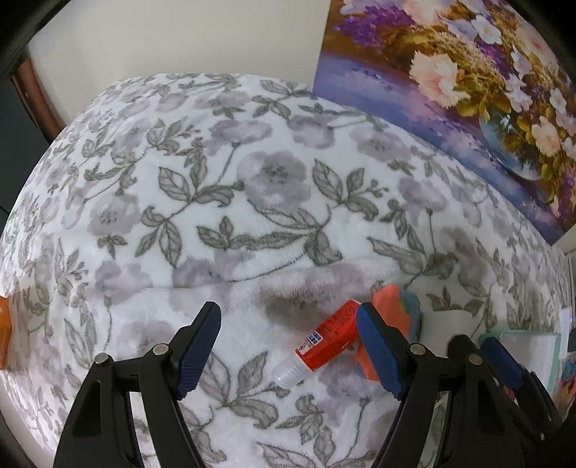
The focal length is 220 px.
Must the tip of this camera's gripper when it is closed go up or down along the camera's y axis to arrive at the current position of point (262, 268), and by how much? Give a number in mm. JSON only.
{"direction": "up", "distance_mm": 19}

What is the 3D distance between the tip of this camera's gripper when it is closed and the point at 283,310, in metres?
0.026

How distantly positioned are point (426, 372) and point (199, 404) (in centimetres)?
14.9

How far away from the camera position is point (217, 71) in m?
0.274

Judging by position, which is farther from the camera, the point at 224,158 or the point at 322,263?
the point at 224,158

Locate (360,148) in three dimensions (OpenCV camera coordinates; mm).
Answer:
(81, -109, 218)

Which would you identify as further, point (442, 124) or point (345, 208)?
point (442, 124)

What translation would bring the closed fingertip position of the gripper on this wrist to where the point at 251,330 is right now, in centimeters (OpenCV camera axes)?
(-2.5, 2.4, 1.7)

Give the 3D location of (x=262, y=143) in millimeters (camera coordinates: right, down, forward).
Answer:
(-25, -107, 211)

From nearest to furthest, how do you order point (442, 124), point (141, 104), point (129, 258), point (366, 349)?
point (366, 349) < point (129, 258) < point (442, 124) < point (141, 104)

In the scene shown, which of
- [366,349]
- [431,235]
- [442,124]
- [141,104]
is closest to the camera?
[366,349]

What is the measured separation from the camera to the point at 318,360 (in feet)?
0.415

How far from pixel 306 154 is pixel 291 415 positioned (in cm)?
23.2

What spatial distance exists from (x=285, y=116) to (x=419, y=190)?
0.175m

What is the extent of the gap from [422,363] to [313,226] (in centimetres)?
13.5

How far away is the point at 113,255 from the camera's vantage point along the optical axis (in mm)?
156

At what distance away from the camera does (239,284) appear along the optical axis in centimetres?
15.1

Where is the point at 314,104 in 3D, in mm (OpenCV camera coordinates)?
(36, -187, 245)

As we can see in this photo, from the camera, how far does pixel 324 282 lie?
0.153 m

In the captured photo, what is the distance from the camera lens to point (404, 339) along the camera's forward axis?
0.263 ft

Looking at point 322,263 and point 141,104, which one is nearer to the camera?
point 322,263

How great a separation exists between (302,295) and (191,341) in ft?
0.306

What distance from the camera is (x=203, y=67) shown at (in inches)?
10.65

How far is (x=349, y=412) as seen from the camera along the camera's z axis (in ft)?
0.421

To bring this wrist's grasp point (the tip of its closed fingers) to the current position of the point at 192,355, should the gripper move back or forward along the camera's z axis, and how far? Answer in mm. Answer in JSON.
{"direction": "back", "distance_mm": 55}

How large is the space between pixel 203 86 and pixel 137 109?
0.112 meters

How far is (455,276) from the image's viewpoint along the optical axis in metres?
0.167
